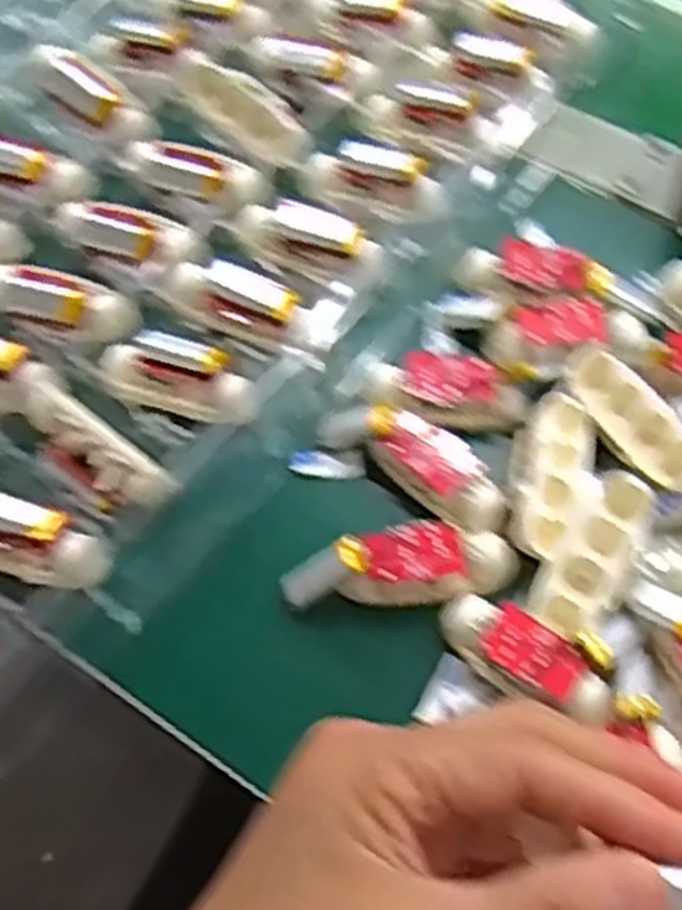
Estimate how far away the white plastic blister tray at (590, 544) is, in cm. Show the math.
Edges: (646, 483), (547, 626)
True size ≈ 6.2 cm
Size in pixels = √((646 − 547)² + (626 − 483)²) = 174 px
Focal length ≈ 1000 px
Distance = focal length × true size ÷ size in pixels = 1000 × 6.2 ÷ 174 = 35.6 cm
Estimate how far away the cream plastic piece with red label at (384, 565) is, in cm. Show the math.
Edges: (281, 592), (515, 551)
True size ≈ 8.8 cm
Size in pixels = √((515 − 281)² + (592 − 551)²) = 238 px
Distance = focal length × true size ÷ size in pixels = 1000 × 8.8 ÷ 238 = 37.0 cm
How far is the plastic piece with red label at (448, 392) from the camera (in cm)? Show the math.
Edges: (371, 375), (529, 405)
True size ≈ 6.5 cm
Size in pixels = √((529 − 371)² + (405 − 375)²) = 161 px
Distance = focal length × true size ÷ size in pixels = 1000 × 6.5 ÷ 161 = 40.4 cm
